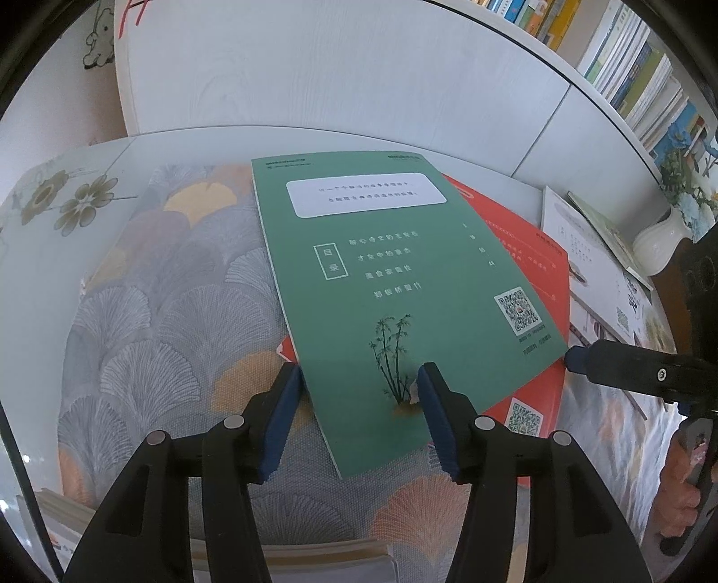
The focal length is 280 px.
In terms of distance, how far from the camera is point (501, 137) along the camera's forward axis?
0.837ft

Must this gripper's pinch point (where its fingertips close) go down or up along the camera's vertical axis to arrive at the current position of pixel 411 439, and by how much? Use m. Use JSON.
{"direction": "down", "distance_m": 0.026}

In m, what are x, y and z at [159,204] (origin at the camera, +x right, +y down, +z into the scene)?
(-0.141, -0.068, 0.153)

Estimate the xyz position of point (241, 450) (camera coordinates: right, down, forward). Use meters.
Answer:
(-0.033, 0.044, 0.066)

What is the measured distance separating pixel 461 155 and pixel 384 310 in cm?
25.8

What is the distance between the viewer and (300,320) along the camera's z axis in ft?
0.416

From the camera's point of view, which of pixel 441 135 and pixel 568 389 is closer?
pixel 568 389

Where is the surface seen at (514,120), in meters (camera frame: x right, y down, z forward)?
(0.184, -0.208, 0.230)

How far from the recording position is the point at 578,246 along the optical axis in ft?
0.782

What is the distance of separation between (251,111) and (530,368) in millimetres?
321

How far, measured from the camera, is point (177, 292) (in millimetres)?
124

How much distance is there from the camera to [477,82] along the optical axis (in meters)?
0.197

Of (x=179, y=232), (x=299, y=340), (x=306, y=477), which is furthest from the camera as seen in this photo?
(x=179, y=232)

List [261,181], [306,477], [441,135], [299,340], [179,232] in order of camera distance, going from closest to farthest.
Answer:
[306,477]
[299,340]
[179,232]
[261,181]
[441,135]

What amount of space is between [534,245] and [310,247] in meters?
0.185

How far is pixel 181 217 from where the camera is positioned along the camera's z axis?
151 mm

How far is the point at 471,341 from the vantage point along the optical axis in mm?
135

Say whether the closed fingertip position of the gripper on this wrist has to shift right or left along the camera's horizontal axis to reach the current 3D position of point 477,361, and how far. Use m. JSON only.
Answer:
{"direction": "right", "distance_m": 0.063}

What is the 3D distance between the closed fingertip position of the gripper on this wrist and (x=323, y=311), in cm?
3.3

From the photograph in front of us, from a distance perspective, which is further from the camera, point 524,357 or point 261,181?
point 261,181

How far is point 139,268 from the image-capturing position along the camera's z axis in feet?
0.410

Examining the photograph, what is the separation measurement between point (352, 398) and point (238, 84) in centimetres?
28.3

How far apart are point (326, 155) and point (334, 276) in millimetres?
124

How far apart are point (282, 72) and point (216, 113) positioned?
82mm

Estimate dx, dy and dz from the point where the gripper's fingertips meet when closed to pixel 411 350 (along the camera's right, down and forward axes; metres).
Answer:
(0.027, -0.010, -0.003)

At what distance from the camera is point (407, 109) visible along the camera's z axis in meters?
0.231

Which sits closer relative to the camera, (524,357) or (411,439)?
(411,439)
